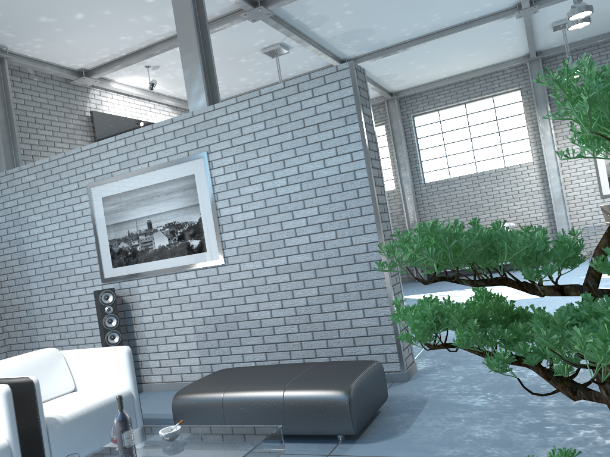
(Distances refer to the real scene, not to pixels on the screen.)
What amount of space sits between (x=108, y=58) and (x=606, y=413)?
22.1 feet

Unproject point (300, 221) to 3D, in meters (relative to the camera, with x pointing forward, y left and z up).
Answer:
(4.34, 0.04, 0.06)

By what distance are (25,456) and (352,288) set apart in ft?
8.00

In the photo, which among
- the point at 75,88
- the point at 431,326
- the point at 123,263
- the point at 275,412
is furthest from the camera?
the point at 75,88

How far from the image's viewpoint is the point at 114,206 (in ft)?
17.0

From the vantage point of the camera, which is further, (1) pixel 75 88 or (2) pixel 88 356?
(1) pixel 75 88

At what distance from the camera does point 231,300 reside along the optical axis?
466cm

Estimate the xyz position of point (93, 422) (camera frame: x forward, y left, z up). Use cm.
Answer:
(333, 134, -122)

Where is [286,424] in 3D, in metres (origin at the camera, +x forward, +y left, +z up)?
(3.10, 0.11, -1.15)

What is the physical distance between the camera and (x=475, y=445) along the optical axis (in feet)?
8.85

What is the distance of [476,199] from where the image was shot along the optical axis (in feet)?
35.2

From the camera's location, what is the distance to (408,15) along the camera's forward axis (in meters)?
7.20

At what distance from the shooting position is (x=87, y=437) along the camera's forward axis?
3.28 metres

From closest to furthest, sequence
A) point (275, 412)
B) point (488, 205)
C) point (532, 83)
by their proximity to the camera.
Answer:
1. point (275, 412)
2. point (532, 83)
3. point (488, 205)

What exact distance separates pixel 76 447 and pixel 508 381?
111 inches

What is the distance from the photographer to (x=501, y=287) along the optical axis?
814 centimetres

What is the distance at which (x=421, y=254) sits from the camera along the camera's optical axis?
2.35 ft

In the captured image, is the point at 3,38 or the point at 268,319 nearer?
the point at 268,319

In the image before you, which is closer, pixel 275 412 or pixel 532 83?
pixel 275 412

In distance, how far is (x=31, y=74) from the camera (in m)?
6.80

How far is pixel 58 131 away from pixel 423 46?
5671 mm

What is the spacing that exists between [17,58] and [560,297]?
7.24m

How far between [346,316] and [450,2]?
4.89 metres
